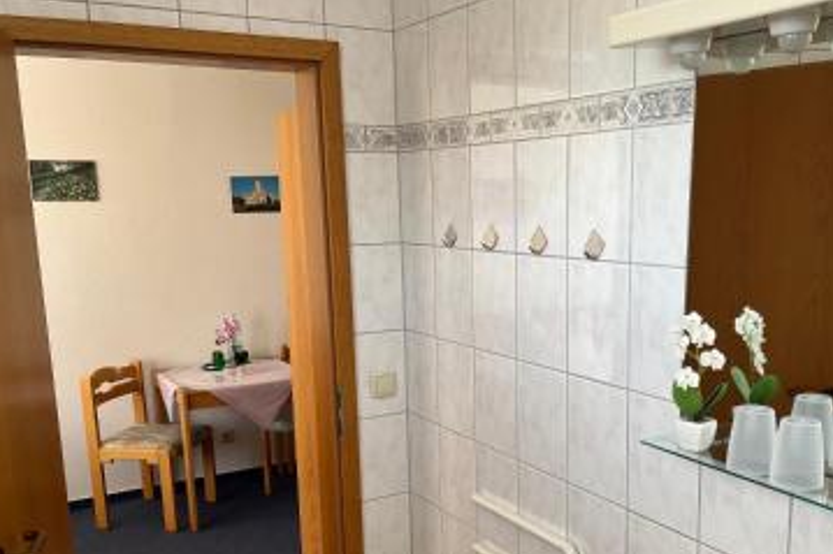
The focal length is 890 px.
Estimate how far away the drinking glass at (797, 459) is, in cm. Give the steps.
Edges: (797, 416), (797, 492)
Real size ≈ 11.7 cm
Size in the image = 492 - 416 = 76 px
Depth = focal length × real size / size in the image = 890 × 11.7 / 76 = 137.0 cm
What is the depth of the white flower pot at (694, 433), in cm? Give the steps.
Edges: (675, 432), (717, 432)
Real size ≈ 7.2 cm
Size in the image = 717 - 675 = 42 px
Depth = focal length × real size / size in the image = 890 × 7.2 / 42 = 152.6 cm
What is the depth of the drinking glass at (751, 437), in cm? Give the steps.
Edges: (757, 404), (747, 477)
Real size ≈ 12.0 cm
Size in the image = √((757 - 747)² + (477 - 404)²) = 74 px
Depth = focal length × real size / size in the image = 890 × 12.0 / 74 = 144.3 cm
